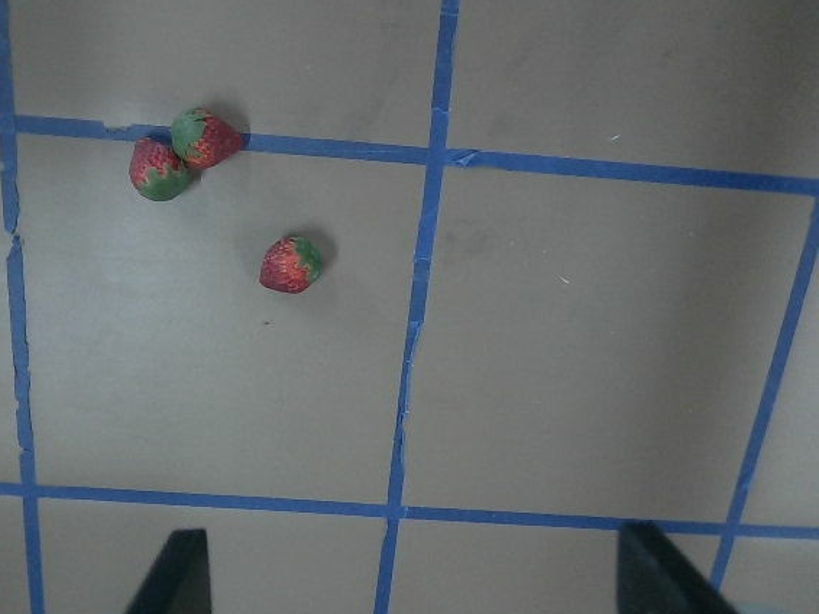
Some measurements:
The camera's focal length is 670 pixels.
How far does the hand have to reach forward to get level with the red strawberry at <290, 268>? Around 22.0cm forward.
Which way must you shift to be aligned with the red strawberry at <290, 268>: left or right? Easy: left.
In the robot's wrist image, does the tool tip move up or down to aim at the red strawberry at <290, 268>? Go up.
